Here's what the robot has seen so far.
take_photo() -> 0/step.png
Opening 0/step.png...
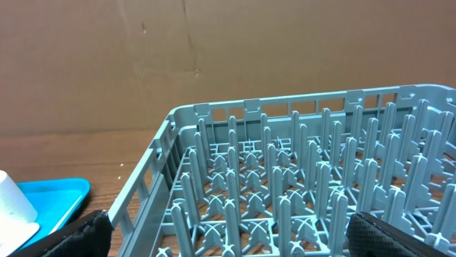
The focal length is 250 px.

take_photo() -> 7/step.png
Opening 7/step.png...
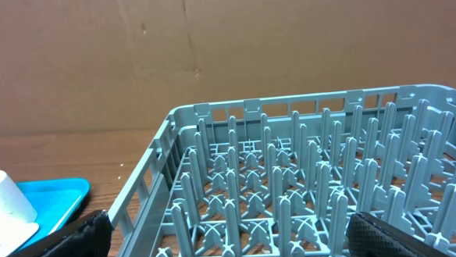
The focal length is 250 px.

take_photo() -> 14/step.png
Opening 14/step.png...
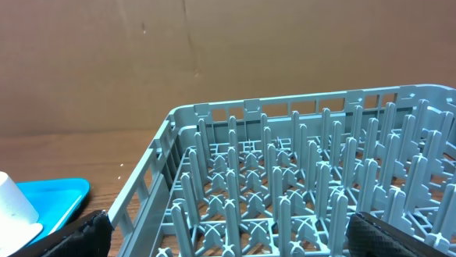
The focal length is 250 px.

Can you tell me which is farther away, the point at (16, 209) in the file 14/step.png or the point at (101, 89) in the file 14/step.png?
point at (101, 89) in the file 14/step.png
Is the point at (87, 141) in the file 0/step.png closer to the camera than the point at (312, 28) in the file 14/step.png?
no
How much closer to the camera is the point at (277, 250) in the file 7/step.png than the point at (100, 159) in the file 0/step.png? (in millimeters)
274
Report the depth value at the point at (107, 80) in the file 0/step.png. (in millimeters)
621
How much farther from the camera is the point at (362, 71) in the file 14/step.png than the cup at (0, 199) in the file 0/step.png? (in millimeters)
228
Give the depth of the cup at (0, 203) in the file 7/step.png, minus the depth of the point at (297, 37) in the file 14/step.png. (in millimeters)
-213
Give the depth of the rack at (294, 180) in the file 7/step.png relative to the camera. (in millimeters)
363
